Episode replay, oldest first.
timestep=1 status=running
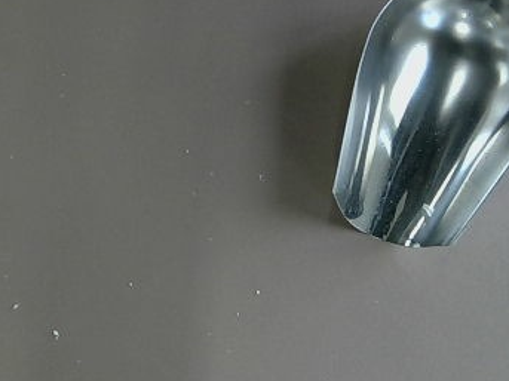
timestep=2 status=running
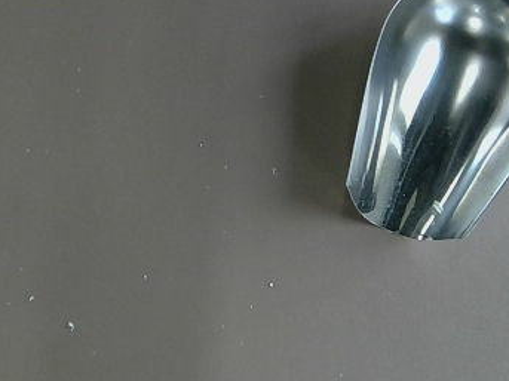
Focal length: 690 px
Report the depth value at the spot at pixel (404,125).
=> About 14.3 in.
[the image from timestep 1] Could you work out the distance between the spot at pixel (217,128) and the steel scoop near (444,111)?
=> About 4.9 in.
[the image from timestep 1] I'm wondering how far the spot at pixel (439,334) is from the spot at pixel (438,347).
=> About 0.3 in.
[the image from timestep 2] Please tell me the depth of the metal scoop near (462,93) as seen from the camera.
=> About 14.3 in.
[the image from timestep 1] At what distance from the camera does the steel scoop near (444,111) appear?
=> About 14.2 in.
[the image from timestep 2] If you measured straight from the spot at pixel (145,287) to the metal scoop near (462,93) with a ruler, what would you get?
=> About 8.0 in.
